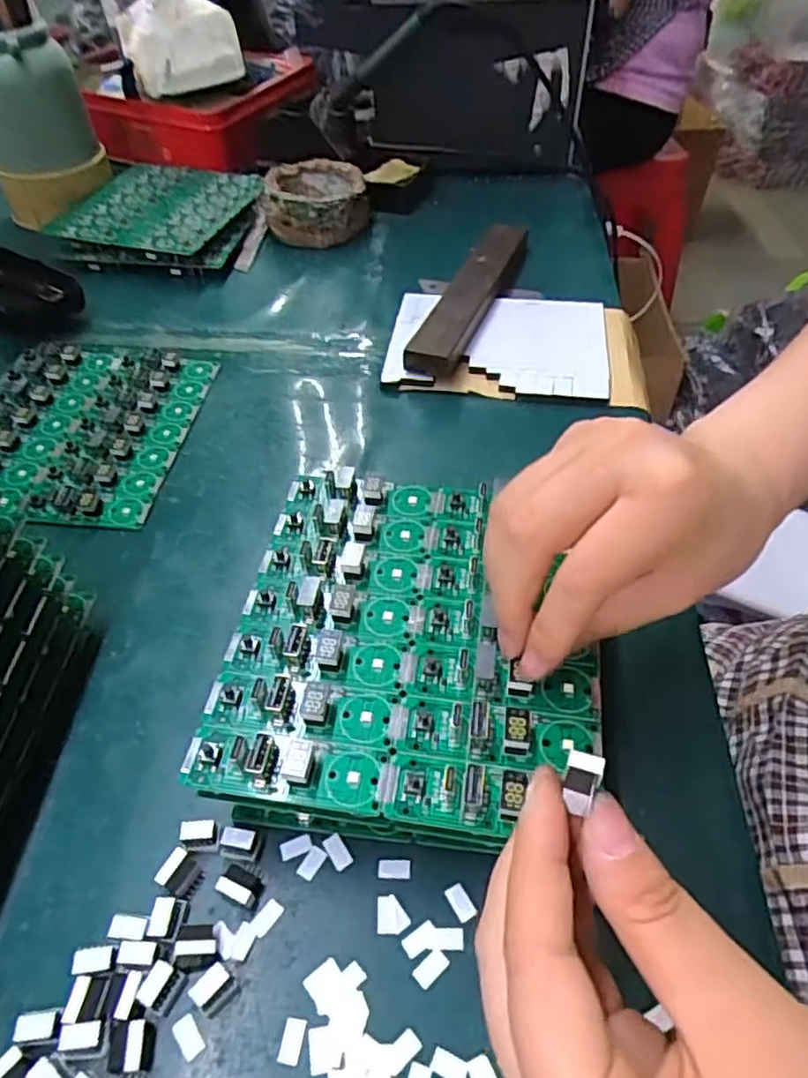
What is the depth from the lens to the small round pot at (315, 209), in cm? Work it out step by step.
Edges: (261, 204), (370, 204)
Physical size parallel to the image plane ≈ 9.3 cm
Apparent size = 370 - 261 = 109 px
Focal length ≈ 680 px
Depth = focal length * physical size / apparent size = 680 * 9.3 / 109 = 58.0 cm
